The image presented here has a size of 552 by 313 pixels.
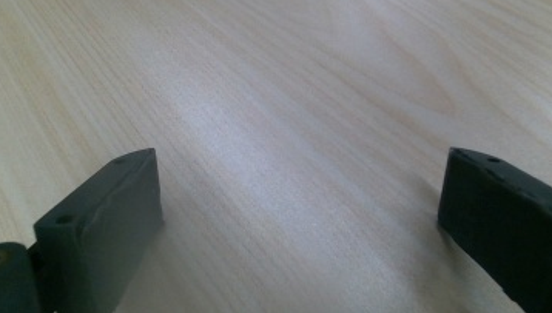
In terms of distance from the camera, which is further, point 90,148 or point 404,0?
point 404,0

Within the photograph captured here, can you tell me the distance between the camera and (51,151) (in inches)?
4.38

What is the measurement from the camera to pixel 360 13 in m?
0.141

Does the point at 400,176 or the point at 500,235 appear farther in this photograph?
the point at 400,176

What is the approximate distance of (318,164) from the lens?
0.110 meters

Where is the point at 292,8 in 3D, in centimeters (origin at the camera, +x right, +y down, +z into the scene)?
(0.7, -6.4, 14.2)

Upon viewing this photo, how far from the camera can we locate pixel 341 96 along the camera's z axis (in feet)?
0.400

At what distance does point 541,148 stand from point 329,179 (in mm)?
73

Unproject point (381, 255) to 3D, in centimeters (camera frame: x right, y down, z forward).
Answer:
(3.0, 2.8, 9.7)

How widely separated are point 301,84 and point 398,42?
0.045 metres

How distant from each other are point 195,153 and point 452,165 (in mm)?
76

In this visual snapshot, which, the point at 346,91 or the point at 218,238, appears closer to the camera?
the point at 218,238

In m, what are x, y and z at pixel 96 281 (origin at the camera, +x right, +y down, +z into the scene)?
(-0.033, 0.023, 0.061)

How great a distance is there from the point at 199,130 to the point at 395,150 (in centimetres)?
6.7

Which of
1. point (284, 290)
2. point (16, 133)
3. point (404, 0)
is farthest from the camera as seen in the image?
point (404, 0)

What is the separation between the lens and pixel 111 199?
65 mm

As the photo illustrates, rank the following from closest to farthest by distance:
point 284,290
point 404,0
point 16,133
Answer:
point 284,290 < point 16,133 < point 404,0

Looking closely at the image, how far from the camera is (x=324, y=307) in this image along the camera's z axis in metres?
0.091

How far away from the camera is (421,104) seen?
0.120 meters

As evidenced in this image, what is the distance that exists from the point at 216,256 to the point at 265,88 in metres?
0.061

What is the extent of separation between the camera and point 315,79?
0.125 meters

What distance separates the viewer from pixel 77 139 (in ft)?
0.372

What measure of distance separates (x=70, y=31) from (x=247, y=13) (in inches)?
2.94
